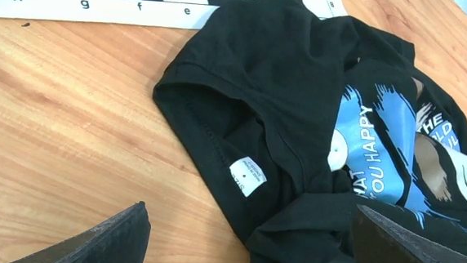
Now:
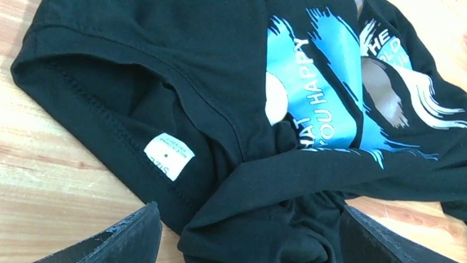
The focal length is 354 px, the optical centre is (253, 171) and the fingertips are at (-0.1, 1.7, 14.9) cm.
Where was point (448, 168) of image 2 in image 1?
out of view
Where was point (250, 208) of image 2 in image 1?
[307, 227]
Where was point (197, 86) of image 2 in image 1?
[279, 126]
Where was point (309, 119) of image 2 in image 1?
[364, 173]
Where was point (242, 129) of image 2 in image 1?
[308, 168]
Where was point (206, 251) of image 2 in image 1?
[271, 252]
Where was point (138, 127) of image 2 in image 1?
[229, 148]
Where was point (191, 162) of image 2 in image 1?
[262, 186]
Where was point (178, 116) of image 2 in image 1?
[261, 146]
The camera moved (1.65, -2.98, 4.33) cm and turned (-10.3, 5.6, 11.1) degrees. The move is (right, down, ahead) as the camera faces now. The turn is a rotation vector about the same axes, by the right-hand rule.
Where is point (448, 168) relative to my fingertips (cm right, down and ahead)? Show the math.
Same point in image 1: out of view, so can't triangulate
Depth ~ 33.1 cm
Right of the camera ~ 18.5 cm
Down from the camera ~ -0.3 cm
Offset = (right, down, depth) - fingertips = (18.5, -0.3, 33.1) - (-0.1, 1.7, 14.9) = (18.6, -2.0, 18.2) cm
Between the fingers? no
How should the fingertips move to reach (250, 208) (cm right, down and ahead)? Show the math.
Same point in image 1: (307, 227)
Lens distortion: small
Corrected for the turn = (307, 227) rotated by (10.3, -5.6, -11.1) degrees = (275, 155)
Shift in y = 155 - 208 = -53 px
Pixels from centre = 155 - 171 = -16 px
Depth = (focal length * move down - pixels from centre * move ahead) / shift = (354 * (-2.98) - (-16) * 4.33) / (-53) = (-1054.92 - (-69.28)) / (-53) = -985.64 / (-53) = 18.6 cm
Right of the camera = (x - centre x) * depth / focal length = (250 - 253) * 18.6 / 354 = -0.2 cm
Down from the camera = (y - centre y) * depth / focal length = (208 - 171) * 18.6 / 354 = 1.9 cm
Offset = (right, down, depth) - fingertips = (-0.2, 1.9, 18.6) - (-0.1, 1.7, 14.9) = (-0.1, 0.2, 3.7) cm
Between the fingers? no
